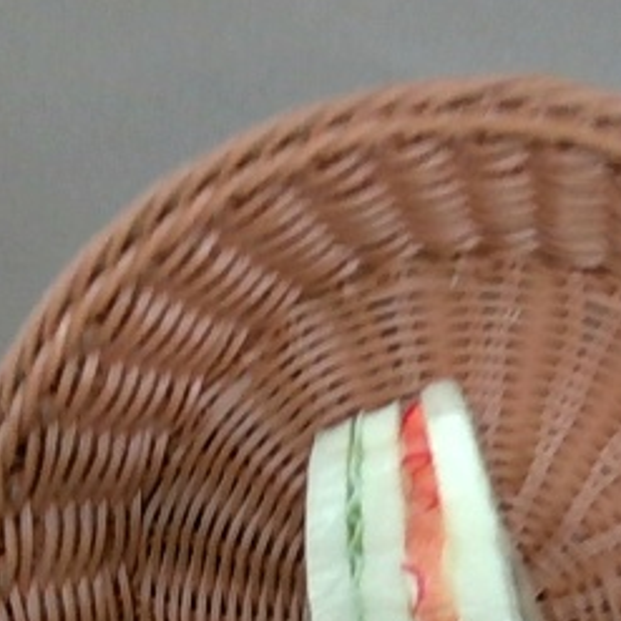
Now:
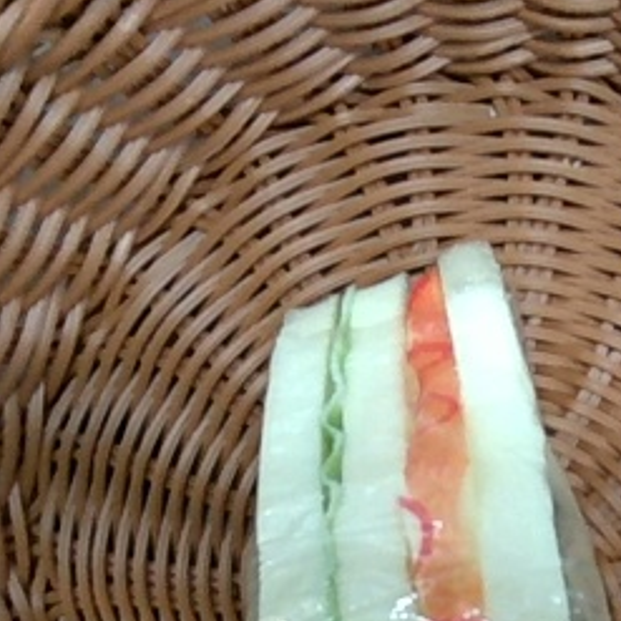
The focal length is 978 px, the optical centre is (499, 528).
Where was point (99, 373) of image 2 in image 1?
[180, 479]
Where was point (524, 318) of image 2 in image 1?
[483, 427]
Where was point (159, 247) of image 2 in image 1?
[220, 387]
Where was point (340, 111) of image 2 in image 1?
[346, 285]
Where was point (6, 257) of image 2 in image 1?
[119, 405]
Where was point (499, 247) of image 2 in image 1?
[463, 377]
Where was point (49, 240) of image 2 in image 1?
[146, 390]
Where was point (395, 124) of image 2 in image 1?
[386, 292]
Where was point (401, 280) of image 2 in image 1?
[395, 407]
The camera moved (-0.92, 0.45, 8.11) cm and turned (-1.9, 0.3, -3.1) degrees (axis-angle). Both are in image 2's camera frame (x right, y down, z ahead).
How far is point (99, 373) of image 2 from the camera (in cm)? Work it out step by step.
In image 1: (180, 479)
Lens distortion: small
Without the rotation = (180, 479) rotated by (1.9, -0.3, 3.1) degrees = (178, 429)
Shift in x = 178 - 99 = 79 px
Pixels from centre = 178 - 499 = -321 px
Depth = (focal length * move right - pixels from centre * move ahead) / shift = (978 * (-0.92) - (-321) * 8.11) / 79 = (-899.76 - (-2603.31)) / 79 = 1703.55 / 79 = 21.6 cm
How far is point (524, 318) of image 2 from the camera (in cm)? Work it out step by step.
In image 1: (483, 427)
Lens distortion: small
Without the rotation = (483, 427) rotated by (1.9, -0.3, 3.1) degrees = (484, 393)
Shift in y = 393 - 318 = 75 px
Pixels from centre = 393 - 528 = -135 px
Depth = (focal length * move down - pixels from centre * move ahead) / shift = (978 * 0.45 - (-135) * 8.11) / 75 = (440.1 - (-1094.85)) / 75 = 1534.95 / 75 = 20.5 cm
